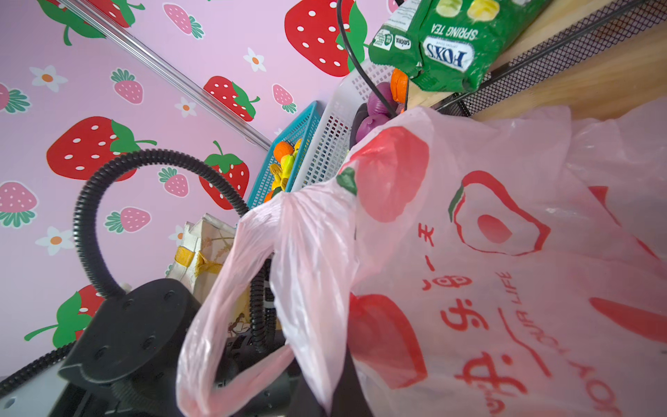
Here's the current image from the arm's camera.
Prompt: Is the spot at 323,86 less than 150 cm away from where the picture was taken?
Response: Yep

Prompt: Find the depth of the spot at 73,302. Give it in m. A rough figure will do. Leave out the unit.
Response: 0.58

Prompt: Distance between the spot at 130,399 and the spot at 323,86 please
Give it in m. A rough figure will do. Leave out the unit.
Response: 0.63

